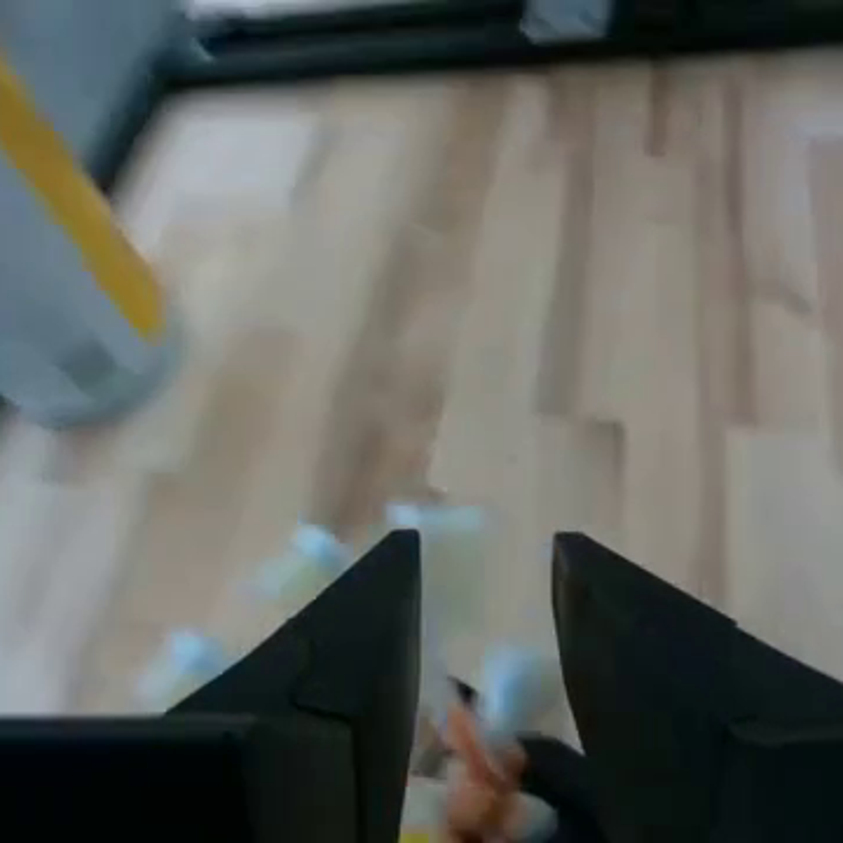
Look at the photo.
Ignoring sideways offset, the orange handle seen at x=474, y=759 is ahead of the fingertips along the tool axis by 4.5 inches.
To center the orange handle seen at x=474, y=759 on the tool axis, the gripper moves 0.4 inches to the right and 5.8 inches down.
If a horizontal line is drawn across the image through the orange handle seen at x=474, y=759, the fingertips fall above it.
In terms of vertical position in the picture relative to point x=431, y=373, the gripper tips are further down.
